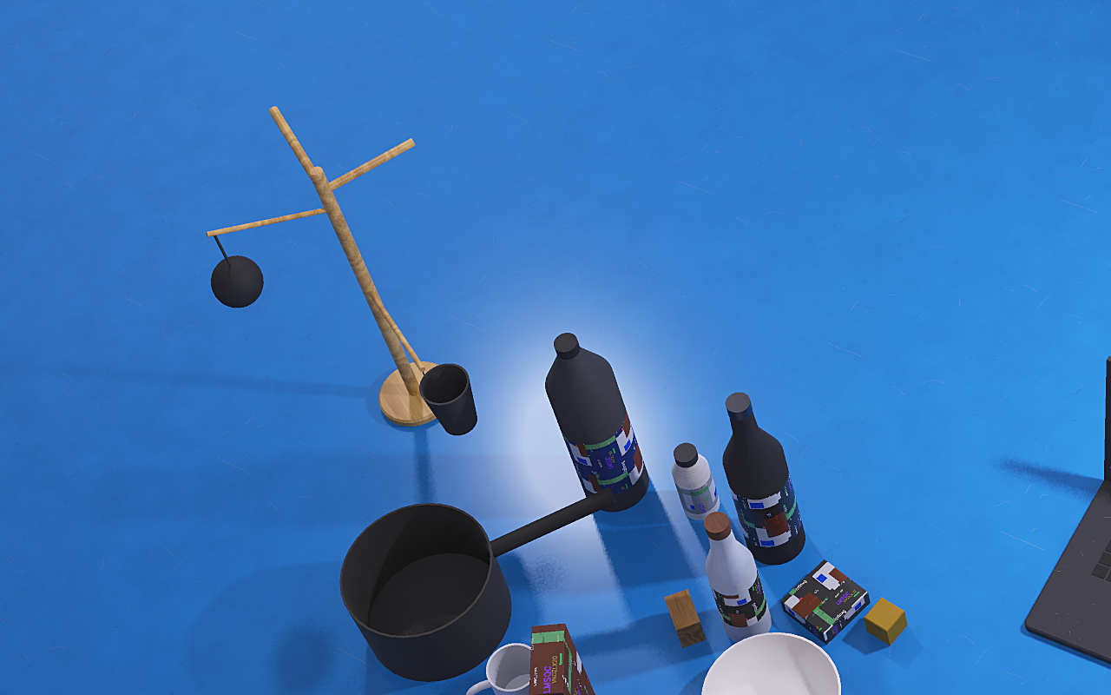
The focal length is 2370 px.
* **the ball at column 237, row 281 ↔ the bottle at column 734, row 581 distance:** 0.7 m
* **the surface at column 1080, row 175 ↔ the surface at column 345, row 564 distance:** 1.2 m
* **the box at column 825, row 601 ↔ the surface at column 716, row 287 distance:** 0.6 m
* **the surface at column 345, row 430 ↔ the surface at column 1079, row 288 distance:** 1.0 m
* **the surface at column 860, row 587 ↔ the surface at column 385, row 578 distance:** 0.6 m
